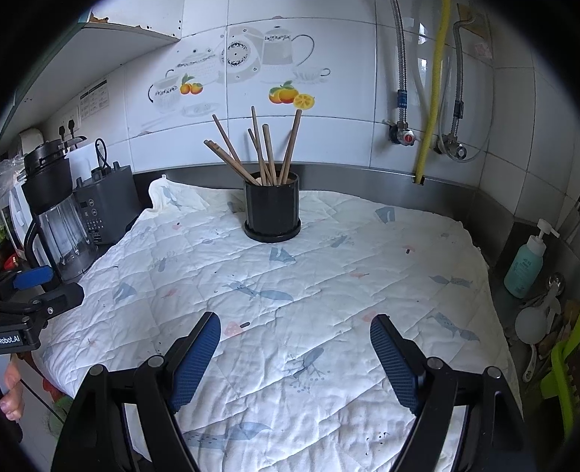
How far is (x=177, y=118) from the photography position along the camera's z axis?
0.480 metres

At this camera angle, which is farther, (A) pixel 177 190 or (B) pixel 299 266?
(A) pixel 177 190

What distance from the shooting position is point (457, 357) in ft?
0.658

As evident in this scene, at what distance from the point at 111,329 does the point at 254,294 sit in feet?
0.754

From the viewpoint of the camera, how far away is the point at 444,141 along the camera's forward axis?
410 mm

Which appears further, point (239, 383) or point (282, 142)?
point (282, 142)

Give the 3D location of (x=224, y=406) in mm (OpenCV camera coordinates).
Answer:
(-66, 167, 173)

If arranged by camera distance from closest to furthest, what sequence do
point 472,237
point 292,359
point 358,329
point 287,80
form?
1. point 292,359
2. point 358,329
3. point 287,80
4. point 472,237

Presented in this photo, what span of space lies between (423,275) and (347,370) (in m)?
0.226

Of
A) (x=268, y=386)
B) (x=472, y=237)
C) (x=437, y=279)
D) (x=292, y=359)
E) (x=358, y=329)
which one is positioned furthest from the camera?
(x=472, y=237)

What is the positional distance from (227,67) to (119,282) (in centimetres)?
50.2

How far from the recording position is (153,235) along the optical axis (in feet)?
1.490

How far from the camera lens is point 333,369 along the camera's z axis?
0.691 feet

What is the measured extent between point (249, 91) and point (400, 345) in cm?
53.6

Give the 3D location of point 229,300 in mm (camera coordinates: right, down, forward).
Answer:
(-85, 89, 302)

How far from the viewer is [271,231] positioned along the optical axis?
1.398 feet

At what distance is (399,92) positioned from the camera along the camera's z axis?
369mm

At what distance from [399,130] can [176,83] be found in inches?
21.19

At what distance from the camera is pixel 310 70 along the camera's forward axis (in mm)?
401

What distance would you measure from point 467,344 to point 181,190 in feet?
2.209

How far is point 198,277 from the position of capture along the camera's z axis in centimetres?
34.2

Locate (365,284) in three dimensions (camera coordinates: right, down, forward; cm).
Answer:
(11.6, 7.3, 32.8)
